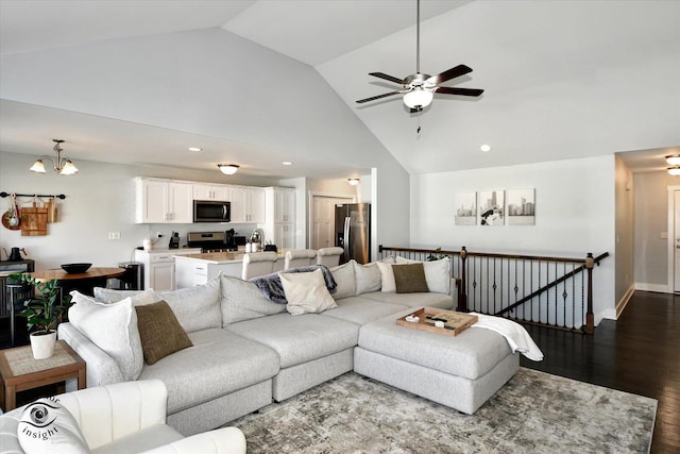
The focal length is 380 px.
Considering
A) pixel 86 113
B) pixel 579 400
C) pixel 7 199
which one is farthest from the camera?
pixel 7 199

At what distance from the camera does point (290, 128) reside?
17.7 feet

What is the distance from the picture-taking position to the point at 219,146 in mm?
5012

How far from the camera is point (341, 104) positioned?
612cm

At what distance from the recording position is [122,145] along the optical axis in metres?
4.95

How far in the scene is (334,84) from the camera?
5.79 meters

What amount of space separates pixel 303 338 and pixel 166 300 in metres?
1.17

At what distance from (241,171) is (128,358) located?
5831mm

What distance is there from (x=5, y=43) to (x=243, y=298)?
2.71 meters

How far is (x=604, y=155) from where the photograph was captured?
563cm

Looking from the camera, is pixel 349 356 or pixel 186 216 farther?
pixel 186 216

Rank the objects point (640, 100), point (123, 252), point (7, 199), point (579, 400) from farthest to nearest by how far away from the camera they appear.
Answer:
point (123, 252)
point (7, 199)
point (640, 100)
point (579, 400)

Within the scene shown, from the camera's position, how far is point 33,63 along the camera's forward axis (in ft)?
10.5

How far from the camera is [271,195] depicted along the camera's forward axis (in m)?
8.25

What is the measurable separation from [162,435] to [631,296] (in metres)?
8.52

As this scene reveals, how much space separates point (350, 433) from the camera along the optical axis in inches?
99.8

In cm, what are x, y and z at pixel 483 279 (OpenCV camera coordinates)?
(260, 94, 683)

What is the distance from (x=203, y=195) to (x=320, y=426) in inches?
222

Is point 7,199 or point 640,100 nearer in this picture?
point 640,100

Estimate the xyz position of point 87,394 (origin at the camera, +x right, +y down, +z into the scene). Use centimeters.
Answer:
(-112, 74, 167)

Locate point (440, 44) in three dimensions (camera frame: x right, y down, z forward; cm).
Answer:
(119, -216, 446)

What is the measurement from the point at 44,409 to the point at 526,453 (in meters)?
2.51
